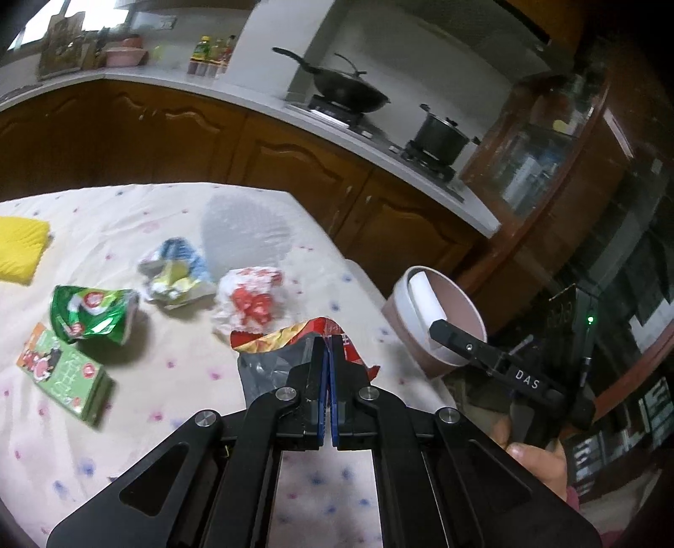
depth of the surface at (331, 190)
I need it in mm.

826 mm.

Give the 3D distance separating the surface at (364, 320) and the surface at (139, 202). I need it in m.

0.376 m.

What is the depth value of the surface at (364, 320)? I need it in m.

0.340 m.

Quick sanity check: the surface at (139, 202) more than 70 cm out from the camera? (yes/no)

No.

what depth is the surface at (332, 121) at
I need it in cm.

82.6 cm.

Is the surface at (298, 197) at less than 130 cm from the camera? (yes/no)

Yes.

